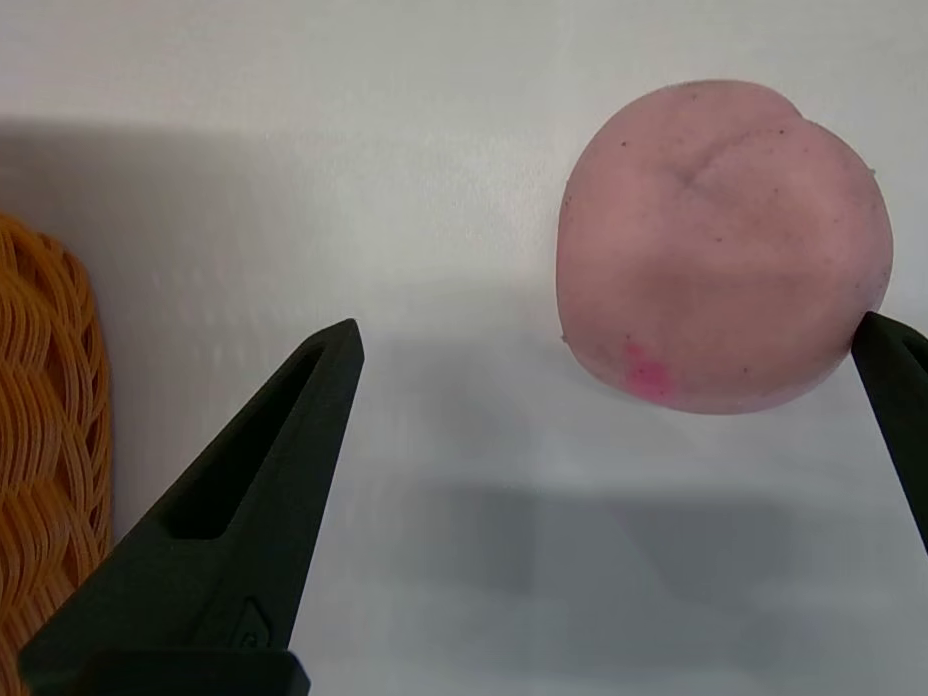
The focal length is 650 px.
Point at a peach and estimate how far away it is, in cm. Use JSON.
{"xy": [720, 246], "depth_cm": 12.5}
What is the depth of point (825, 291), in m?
0.125
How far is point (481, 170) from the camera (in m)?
0.177
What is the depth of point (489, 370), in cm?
18.1
